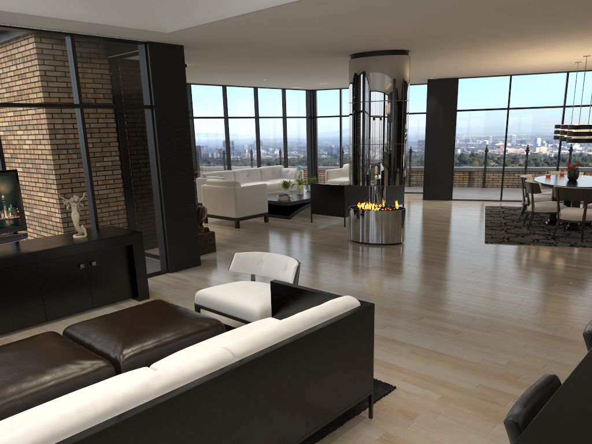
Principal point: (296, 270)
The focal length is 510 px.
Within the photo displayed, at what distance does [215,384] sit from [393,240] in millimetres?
5901

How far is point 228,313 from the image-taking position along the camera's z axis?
409 cm

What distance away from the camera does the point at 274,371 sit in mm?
2391

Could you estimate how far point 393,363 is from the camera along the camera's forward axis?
12.7ft

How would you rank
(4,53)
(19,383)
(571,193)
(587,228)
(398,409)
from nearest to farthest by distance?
(19,383) < (398,409) < (4,53) < (571,193) < (587,228)

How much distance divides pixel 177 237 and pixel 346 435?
420 cm

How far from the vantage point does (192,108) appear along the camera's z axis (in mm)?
11061

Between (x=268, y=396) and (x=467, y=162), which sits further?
(x=467, y=162)

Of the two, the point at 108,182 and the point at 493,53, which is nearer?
the point at 108,182

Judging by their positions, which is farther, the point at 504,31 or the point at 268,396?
the point at 504,31

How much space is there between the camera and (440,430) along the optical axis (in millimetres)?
2999

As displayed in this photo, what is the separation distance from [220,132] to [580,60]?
7317 millimetres

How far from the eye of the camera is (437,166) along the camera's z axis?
39.2ft

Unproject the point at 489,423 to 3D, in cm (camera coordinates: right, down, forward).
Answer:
(116, 91, 306)

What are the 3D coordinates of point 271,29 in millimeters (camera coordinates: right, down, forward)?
(-255, -2507, 5294)

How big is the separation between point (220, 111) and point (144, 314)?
354 inches

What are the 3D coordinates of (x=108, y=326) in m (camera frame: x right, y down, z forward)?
(-1.27, 0.38, 3.45)

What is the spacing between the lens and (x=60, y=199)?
5443mm

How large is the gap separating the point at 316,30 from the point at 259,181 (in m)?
6.84

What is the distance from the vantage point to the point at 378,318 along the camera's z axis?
4776 mm

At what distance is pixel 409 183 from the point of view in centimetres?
1356

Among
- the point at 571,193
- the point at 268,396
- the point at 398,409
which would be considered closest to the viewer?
the point at 268,396

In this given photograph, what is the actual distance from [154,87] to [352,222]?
11.4ft
